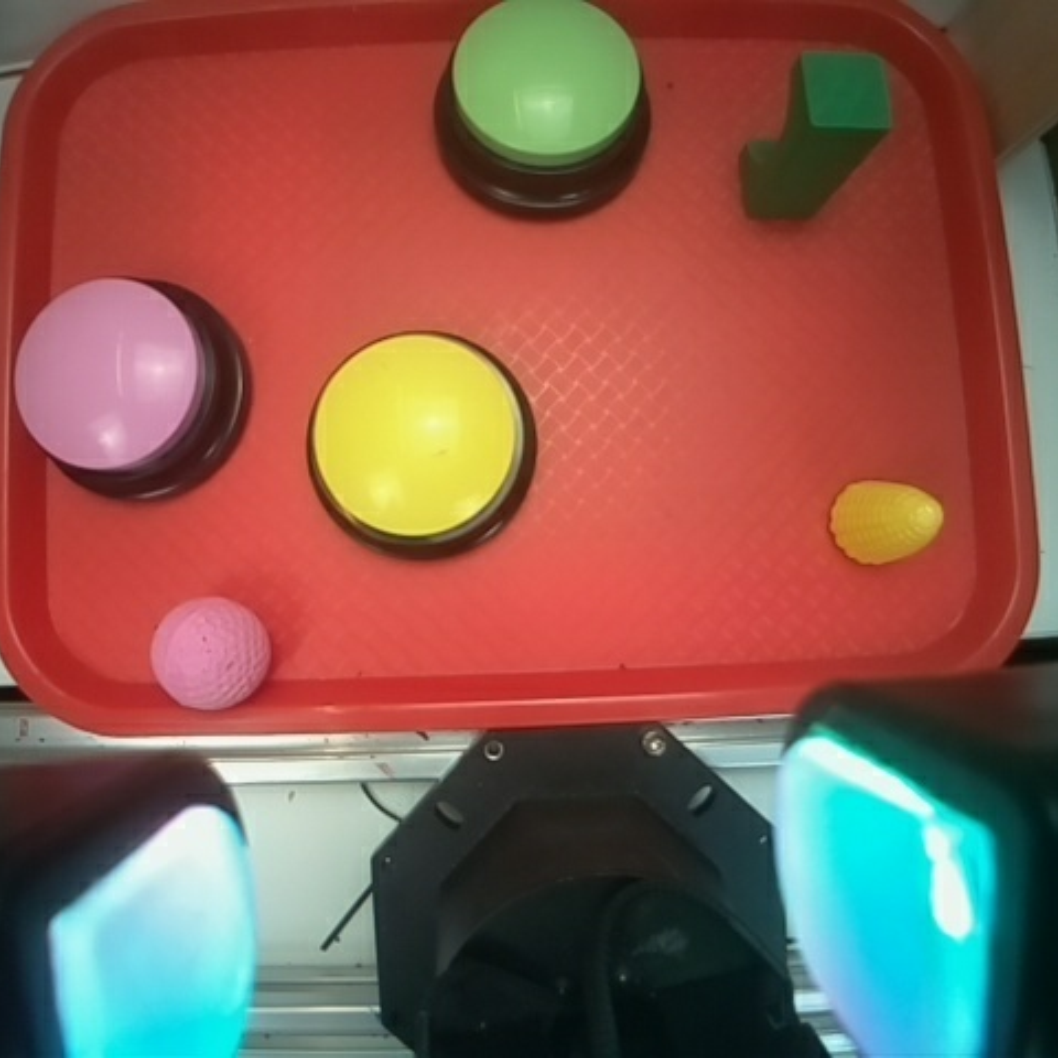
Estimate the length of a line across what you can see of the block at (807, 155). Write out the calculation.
Real span ≈ 6.9 cm
Endpoints: (768, 220), (869, 54)
Apparent span = √((869 - 768)² + (220 - 54)²) = 194 px
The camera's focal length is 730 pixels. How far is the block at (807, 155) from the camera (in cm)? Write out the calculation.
Distance = focal length · real span / apparent span = 730 · 6.9 / 194 = 26.0 cm
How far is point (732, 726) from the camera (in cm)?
28.7
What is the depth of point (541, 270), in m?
0.295
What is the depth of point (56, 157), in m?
0.293
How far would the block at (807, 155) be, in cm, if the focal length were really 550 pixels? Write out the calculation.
Distance = focal length · real span / apparent span = 550 · 6.9 / 194 = 19.6 cm
